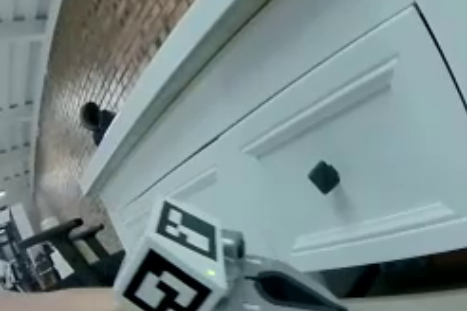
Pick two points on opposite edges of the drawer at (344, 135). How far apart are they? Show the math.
Physical size ≈ 21.6 cm
Edge pixels: (312, 70), (405, 257)
Apparent size = √((405 − 312)² + (257 − 70)²) = 209 px
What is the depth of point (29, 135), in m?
3.555
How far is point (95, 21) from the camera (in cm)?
149.9
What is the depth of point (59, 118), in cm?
251.0
